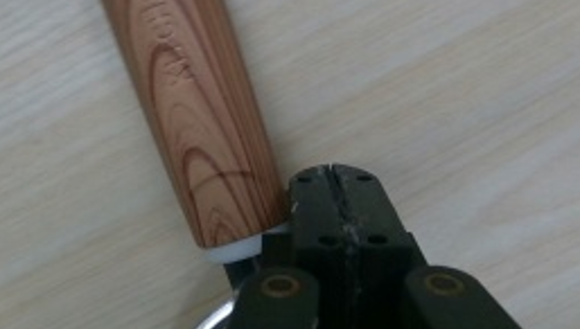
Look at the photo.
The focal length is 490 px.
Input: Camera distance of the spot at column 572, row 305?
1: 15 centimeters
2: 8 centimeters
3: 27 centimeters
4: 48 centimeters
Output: 1
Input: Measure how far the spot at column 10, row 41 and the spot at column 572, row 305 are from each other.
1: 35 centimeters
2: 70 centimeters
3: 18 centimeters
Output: 3
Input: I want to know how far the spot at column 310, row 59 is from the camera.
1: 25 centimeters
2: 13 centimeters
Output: 2
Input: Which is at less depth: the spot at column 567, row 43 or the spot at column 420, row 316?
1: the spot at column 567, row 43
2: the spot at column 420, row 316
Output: 2
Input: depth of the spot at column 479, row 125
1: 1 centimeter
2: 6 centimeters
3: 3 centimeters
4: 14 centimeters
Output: 4
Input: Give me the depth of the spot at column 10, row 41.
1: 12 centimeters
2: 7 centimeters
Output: 1
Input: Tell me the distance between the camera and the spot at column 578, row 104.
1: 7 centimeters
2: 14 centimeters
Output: 2
